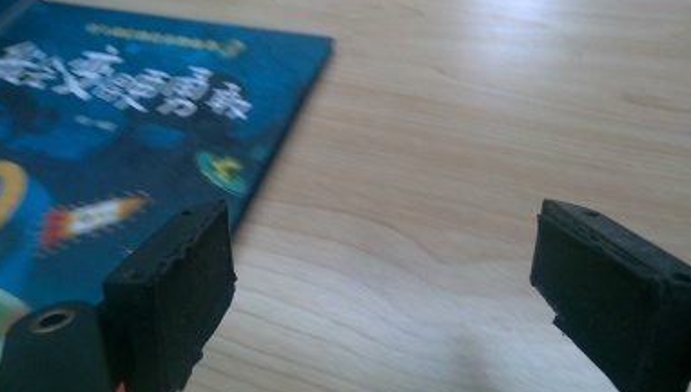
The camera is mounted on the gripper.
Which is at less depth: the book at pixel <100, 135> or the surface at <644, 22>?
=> the book at pixel <100, 135>
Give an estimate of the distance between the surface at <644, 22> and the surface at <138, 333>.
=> 28 cm
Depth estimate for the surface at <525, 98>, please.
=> 19 cm
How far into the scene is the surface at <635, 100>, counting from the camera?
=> 19 cm
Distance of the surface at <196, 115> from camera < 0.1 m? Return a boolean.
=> false
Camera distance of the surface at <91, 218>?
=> 16 cm
